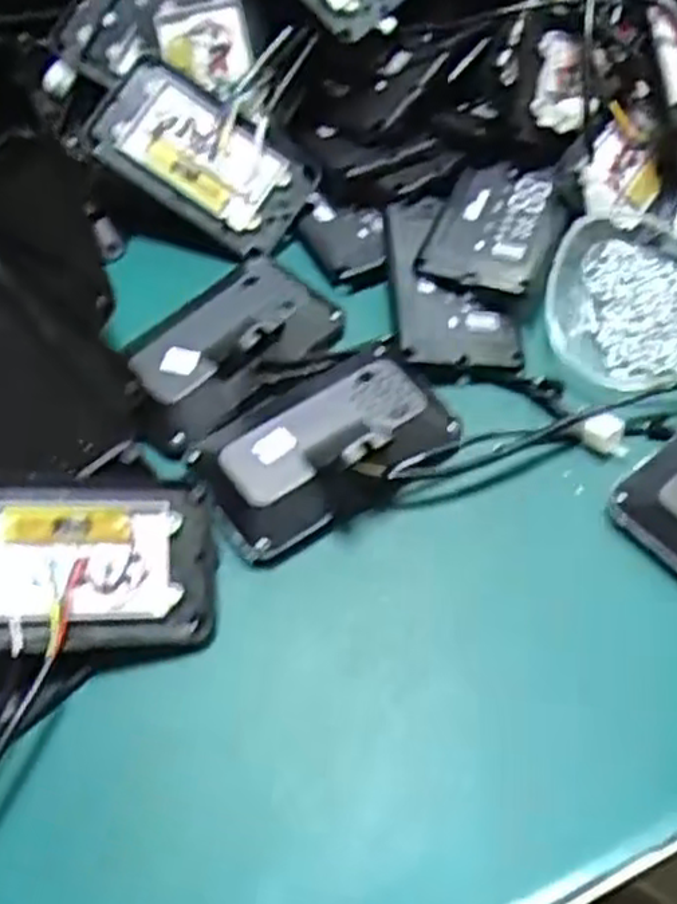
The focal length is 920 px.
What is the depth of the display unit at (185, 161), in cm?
67.8
